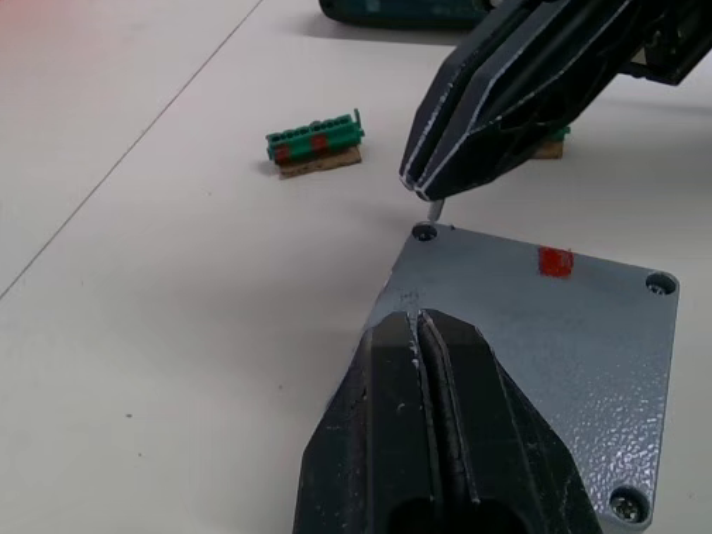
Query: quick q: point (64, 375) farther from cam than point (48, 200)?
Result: no
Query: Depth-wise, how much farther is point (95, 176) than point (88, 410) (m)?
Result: about 0.092 m
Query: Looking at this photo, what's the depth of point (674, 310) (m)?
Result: about 0.136 m
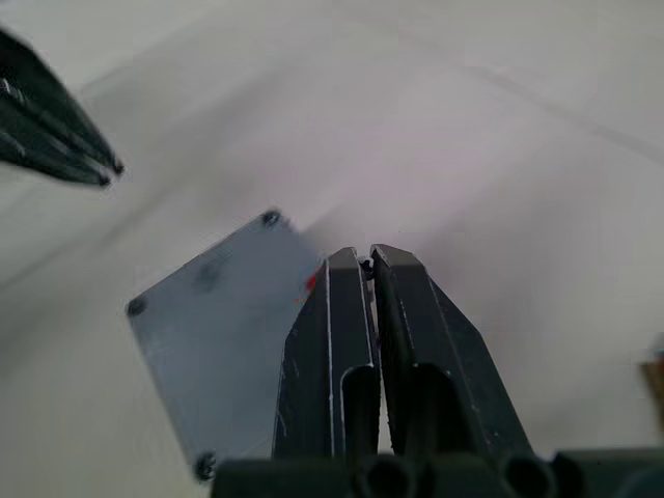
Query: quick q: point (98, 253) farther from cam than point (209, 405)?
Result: yes
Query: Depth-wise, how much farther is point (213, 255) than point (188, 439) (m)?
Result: about 0.037 m
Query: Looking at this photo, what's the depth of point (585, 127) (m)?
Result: about 0.223 m
